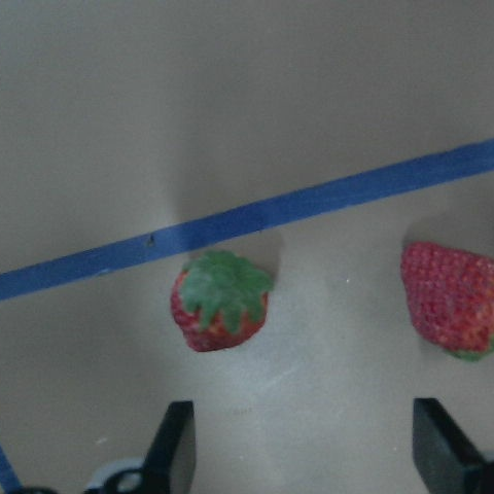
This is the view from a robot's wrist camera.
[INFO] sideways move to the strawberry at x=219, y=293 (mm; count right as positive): -26
